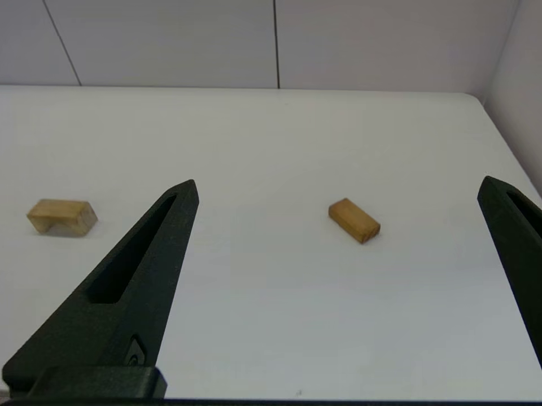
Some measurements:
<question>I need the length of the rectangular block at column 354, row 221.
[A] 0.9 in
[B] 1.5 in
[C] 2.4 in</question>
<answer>C</answer>
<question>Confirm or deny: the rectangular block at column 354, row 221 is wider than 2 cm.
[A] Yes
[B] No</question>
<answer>A</answer>
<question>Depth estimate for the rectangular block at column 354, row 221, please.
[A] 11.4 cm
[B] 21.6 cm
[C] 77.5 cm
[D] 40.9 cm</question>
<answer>D</answer>
